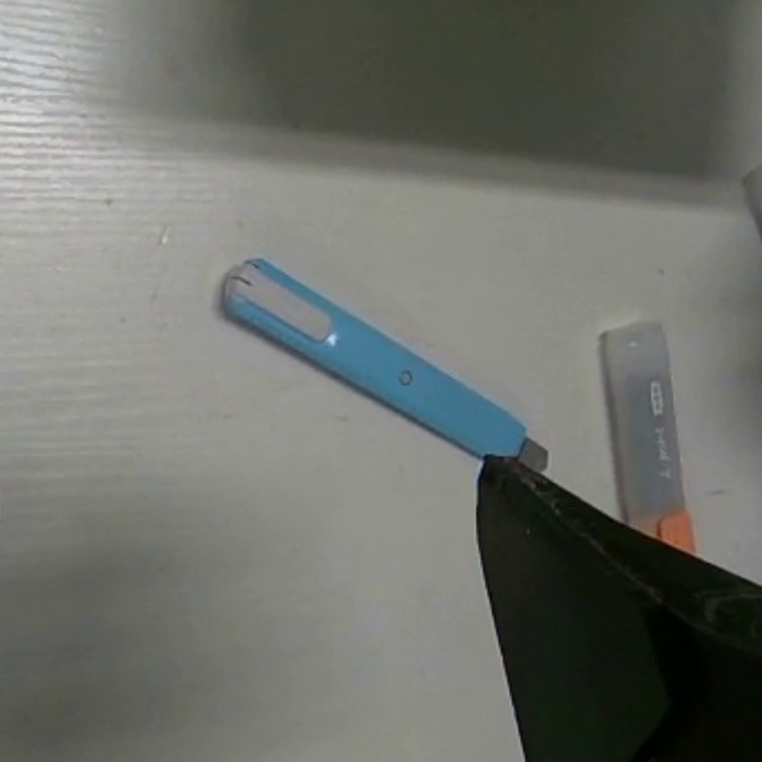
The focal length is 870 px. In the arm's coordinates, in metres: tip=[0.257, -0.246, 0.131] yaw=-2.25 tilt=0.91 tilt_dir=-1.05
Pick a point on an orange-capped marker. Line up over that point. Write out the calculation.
Orange-capped marker: at (636, 351)
Spot straight below the gripper: (80, 412)
Offset right in the picture ≈ 0.211 m
Offset up in the picture ≈ 0.015 m
Picture right, in the arm's axes = (cos(yaw), sin(yaw)) = (cos(-2.25), sin(-2.25)) = (-0.628, -0.778)
Picture up, in the arm's axes = (-sin(yaw), cos(yaw)) = (0.778, -0.628)
Move = offset right × picture right + offset up × picture up = 0.211 × (-0.628, -0.778) + 0.015 × (0.778, -0.628) = (-0.121, -0.174) m
Target = tip + move = (0.257, -0.246) + (-0.121, -0.174) = (0.136, -0.420) m
Length of the move = √((-0.121)² + (-0.174)²) = 0.212 m
Already lined up (within 0.02 m)? 0.212 ≥ 0.02, so no
